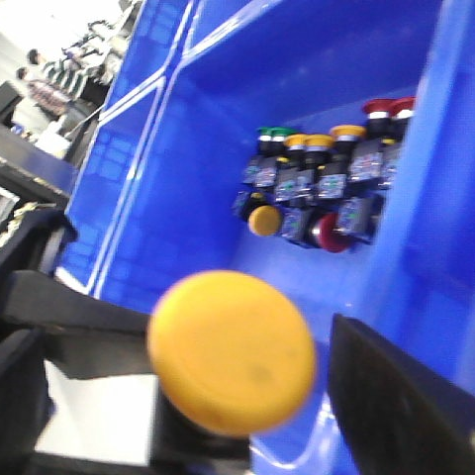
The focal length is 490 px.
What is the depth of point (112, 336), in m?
0.17
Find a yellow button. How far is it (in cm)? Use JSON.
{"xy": [232, 345], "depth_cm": 11.5}
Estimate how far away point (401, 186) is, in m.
0.22
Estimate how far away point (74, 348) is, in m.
0.18
